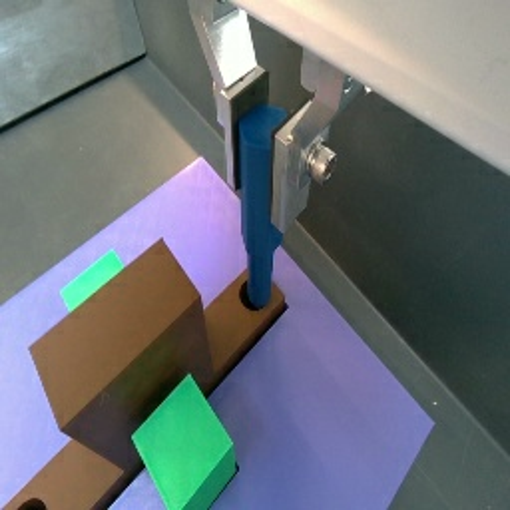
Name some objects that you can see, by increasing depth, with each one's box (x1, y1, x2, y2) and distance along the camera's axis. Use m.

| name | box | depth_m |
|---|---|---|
| brown block | [30, 241, 211, 472] | 0.114 |
| green block | [131, 375, 237, 510] | 0.125 |
| green block | [60, 249, 124, 311] | 0.156 |
| brown block | [6, 440, 129, 510] | 0.160 |
| purple board | [0, 159, 432, 510] | 0.182 |
| brown block | [201, 273, 287, 394] | 0.198 |

